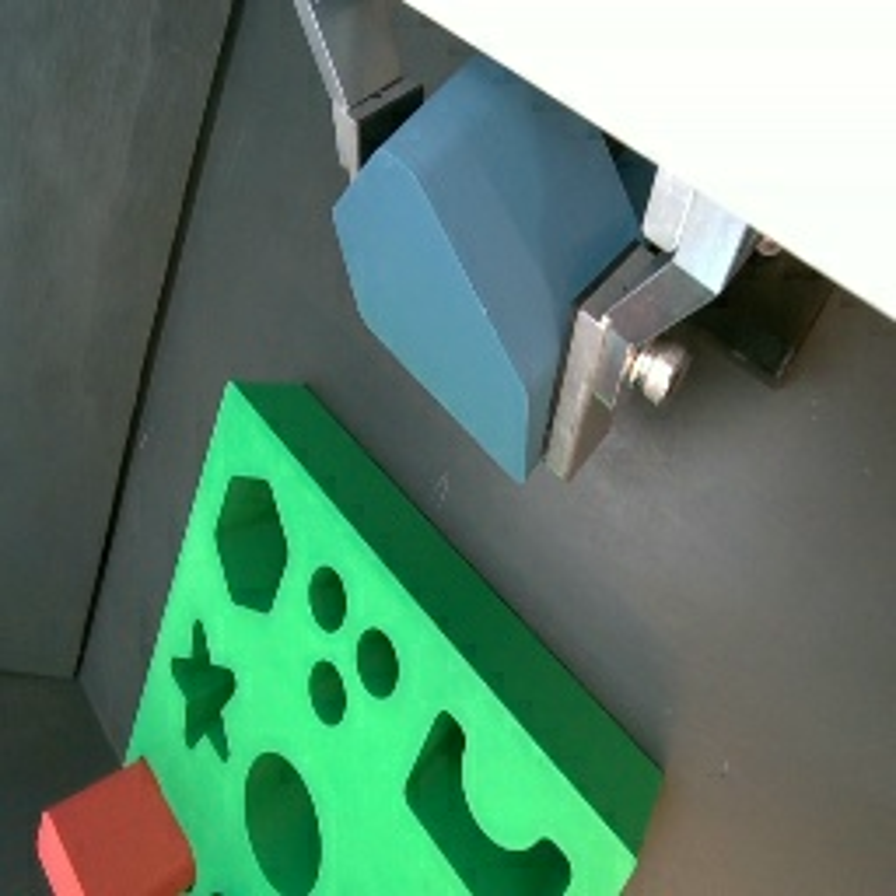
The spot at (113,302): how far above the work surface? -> 2.7 centimetres.
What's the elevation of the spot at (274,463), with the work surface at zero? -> 4.9 centimetres.
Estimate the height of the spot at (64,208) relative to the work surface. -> 5.5 centimetres.
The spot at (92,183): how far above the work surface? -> 4.6 centimetres.
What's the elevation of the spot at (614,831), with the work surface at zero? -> 4.8 centimetres.
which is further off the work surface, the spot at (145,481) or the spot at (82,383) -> The spot at (82,383).
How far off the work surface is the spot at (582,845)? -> 4.9 centimetres.
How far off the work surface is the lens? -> 22.4 centimetres.
